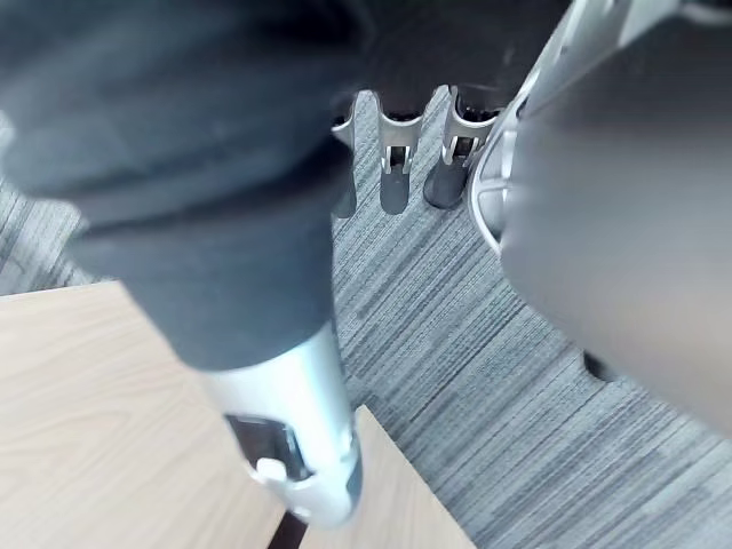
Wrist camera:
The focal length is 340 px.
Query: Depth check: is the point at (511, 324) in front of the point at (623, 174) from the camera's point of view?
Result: no
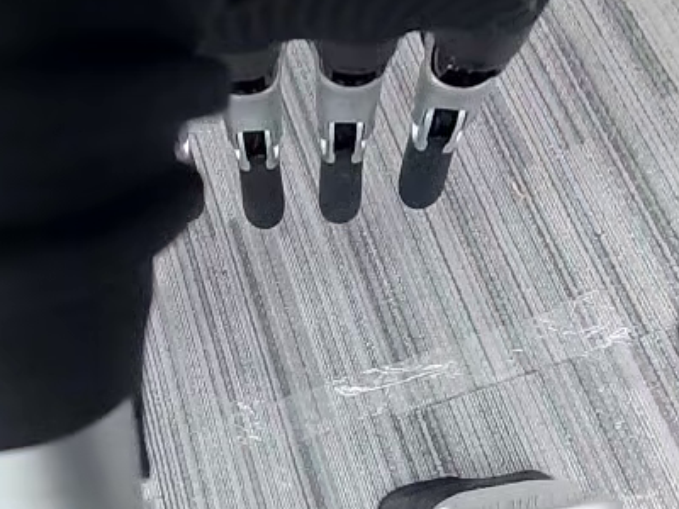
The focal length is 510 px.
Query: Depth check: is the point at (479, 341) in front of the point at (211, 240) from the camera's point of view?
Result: yes
